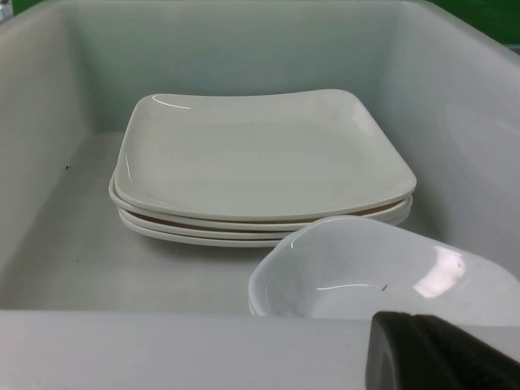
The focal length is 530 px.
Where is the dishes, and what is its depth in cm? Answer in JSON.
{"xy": [380, 273], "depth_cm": 30.4}
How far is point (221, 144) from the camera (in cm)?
49.2
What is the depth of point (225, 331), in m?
0.136
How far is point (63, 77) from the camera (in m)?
0.522
